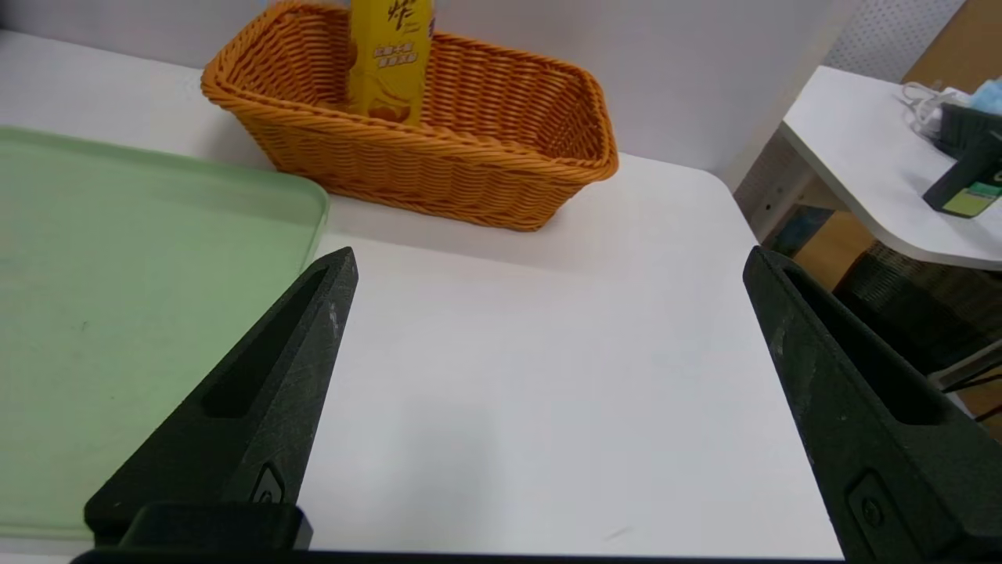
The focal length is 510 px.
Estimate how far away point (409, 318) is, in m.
0.339
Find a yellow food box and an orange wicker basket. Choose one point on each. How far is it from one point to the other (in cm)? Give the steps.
Yellow food box: pixel (391, 67), depth: about 37.4 cm
Orange wicker basket: pixel (499, 181), depth: about 36.9 cm
Gap in the image plane: about 11.6 cm
Depth gap = 37.4 - 36.9 = 0.5 cm
Total distance = sqrt(gap in the image plane^2 + depth gap^2) = sqrt(11.6^2 + 0.5^2) = 11.6 cm
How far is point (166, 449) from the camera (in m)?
0.066
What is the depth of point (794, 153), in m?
0.836
